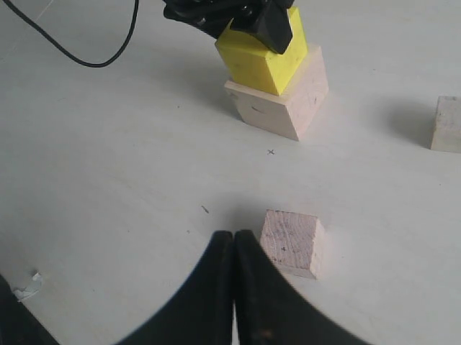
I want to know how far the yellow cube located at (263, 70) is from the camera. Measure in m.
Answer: I'd say 0.336 metres.
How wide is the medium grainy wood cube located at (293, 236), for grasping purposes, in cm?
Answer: Maybe 5.9 centimetres.
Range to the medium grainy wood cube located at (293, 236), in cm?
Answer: Its depth is about 32.6 centimetres.
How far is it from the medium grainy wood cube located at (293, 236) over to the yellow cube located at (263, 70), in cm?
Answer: Around 15.8 centimetres, point to point.
